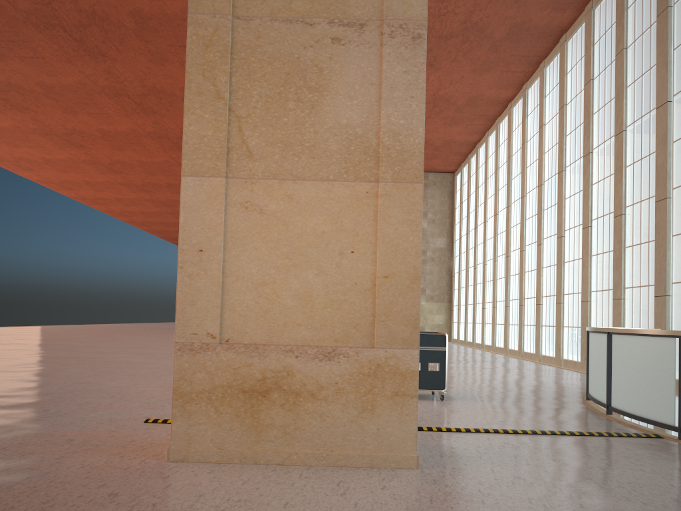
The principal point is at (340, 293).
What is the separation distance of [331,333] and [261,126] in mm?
2751

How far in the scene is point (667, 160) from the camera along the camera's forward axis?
2110 centimetres

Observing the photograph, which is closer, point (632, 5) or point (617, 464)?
point (617, 464)

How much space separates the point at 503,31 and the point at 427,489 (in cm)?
3083

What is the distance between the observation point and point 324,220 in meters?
7.35

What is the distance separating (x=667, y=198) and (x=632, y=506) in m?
18.3

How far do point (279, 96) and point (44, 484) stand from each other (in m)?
5.18

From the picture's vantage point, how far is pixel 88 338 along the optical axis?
3855 centimetres

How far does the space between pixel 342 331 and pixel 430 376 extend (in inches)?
258

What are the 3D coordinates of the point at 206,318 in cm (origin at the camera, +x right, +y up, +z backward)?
(-166, -30, -727)

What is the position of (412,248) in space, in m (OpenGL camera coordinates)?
(0.90, 0.57, -7.31)

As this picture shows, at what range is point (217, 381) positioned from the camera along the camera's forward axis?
7.24m

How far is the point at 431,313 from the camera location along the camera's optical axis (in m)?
61.2

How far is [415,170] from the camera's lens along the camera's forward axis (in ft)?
24.1

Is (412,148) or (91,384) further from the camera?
(91,384)

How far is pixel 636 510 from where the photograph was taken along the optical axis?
5.82 metres

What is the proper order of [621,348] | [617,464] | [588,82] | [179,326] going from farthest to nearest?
[588,82] → [621,348] → [617,464] → [179,326]

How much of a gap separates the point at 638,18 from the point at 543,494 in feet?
79.1

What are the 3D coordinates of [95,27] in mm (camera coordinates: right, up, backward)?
(-13457, 14626, -32315)

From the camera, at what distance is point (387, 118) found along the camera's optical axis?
7.38 m

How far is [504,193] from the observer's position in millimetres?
42890

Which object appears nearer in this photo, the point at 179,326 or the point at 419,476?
the point at 419,476

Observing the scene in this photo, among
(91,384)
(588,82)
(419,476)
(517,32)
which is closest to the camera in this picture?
(419,476)
